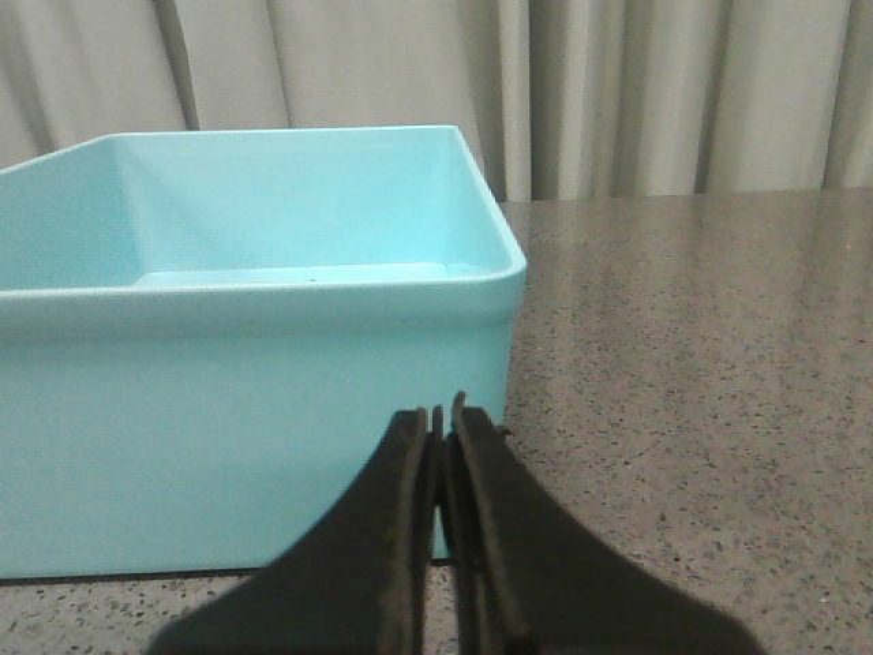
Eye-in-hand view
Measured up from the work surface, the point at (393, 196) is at 0.057 m.
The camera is 0.162 m above the work surface.
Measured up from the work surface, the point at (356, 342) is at 0.086 m.
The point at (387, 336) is 0.087 m above the work surface.
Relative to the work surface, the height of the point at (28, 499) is 0.036 m.
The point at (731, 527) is 0.000 m above the work surface.
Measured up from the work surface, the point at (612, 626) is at 0.115 m.
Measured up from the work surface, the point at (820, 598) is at 0.000 m.
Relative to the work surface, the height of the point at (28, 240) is 0.068 m.
